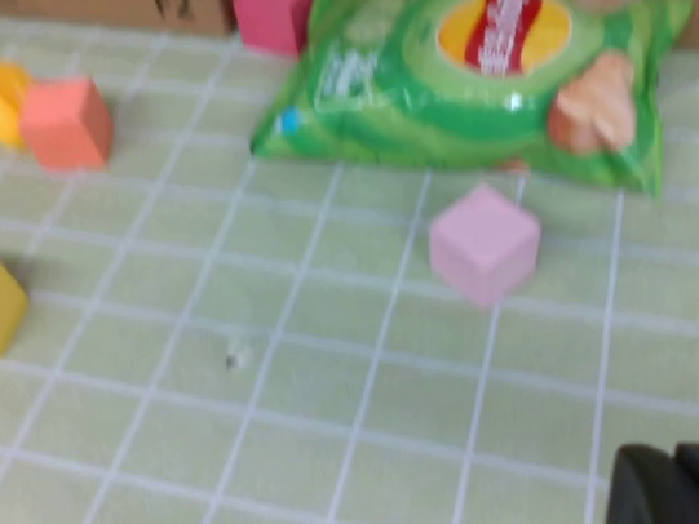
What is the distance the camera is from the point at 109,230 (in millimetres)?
418

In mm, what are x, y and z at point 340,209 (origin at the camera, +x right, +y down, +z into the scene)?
(-5, -27, 411)

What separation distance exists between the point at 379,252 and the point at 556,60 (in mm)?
124

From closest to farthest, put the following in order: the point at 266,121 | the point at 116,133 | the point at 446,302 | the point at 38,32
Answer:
the point at 446,302 → the point at 266,121 → the point at 116,133 → the point at 38,32

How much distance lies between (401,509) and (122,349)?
15.3 cm

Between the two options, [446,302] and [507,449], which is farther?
[446,302]

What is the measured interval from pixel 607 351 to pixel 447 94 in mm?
142

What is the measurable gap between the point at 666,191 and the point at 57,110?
1.042 ft

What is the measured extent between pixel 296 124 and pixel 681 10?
0.216 m

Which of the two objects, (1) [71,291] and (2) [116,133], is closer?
(1) [71,291]

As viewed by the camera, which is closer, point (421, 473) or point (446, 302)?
point (421, 473)

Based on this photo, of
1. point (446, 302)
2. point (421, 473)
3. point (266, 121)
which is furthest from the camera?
point (266, 121)

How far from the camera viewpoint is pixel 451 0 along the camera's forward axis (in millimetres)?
422

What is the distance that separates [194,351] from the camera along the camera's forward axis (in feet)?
1.203

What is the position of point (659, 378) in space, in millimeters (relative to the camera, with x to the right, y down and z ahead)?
(132, 50, 335)

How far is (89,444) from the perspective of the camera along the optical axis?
343 mm

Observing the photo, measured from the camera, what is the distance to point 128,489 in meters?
0.328

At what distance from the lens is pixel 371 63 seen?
15.91 inches

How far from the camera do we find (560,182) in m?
0.407

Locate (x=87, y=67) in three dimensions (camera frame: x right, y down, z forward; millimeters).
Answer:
(-165, -122, 502)

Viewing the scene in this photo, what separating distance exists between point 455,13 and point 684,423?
0.756ft

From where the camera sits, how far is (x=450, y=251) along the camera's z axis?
1.156 ft

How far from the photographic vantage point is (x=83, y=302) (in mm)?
390
